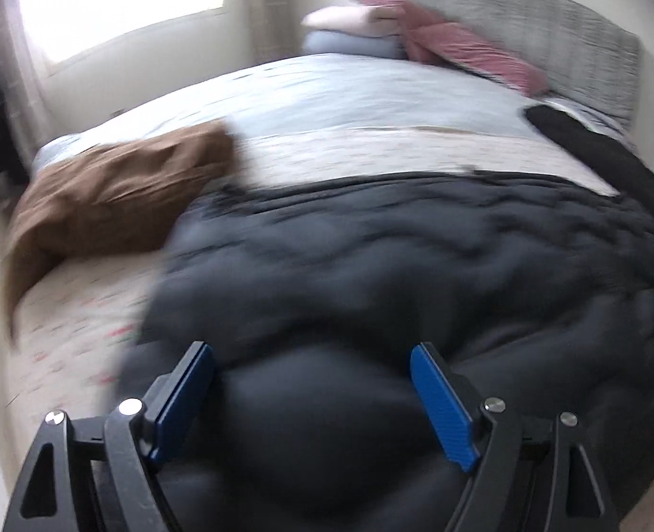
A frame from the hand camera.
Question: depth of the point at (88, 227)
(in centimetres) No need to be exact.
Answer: It's about 22 centimetres away.

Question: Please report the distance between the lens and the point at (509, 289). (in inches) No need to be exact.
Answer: Roughly 5 inches from the viewpoint.

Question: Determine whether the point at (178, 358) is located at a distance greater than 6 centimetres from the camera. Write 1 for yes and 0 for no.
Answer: 1

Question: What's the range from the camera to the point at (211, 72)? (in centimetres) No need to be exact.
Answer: It's roughly 167 centimetres from the lens.

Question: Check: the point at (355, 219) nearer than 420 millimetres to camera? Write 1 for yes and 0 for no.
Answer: 1

